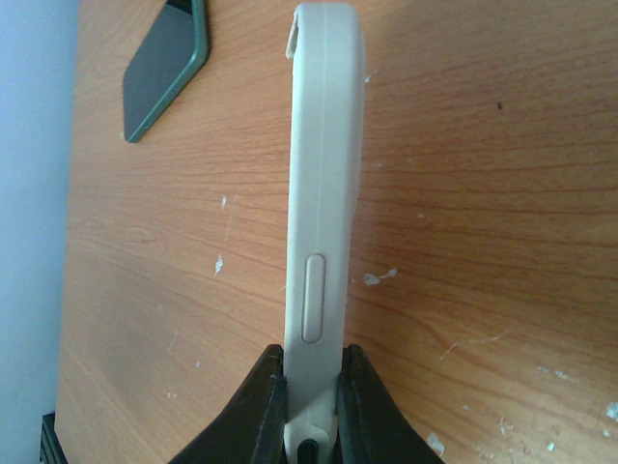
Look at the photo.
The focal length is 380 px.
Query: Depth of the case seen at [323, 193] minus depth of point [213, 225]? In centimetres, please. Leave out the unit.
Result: -16.5
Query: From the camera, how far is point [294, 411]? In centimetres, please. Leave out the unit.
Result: 7.8
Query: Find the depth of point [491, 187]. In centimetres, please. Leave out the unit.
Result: 11.6
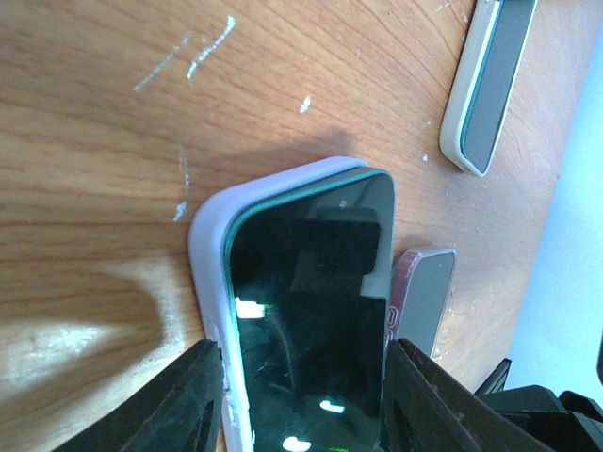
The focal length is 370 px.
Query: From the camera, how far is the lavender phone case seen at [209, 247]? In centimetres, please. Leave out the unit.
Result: 8.7
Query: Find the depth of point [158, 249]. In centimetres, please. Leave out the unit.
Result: 9.1
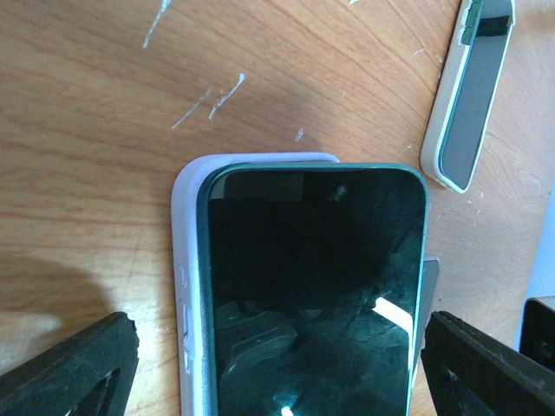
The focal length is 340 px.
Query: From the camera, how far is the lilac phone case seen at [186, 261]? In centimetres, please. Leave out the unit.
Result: 9.7
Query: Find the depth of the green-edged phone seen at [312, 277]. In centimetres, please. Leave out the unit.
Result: 10.3
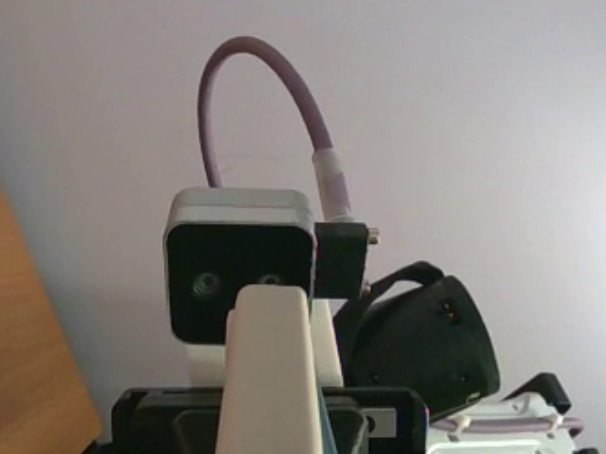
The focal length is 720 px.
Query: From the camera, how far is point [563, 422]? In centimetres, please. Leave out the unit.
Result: 48.8
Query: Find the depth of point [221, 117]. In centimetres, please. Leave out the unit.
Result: 80.1
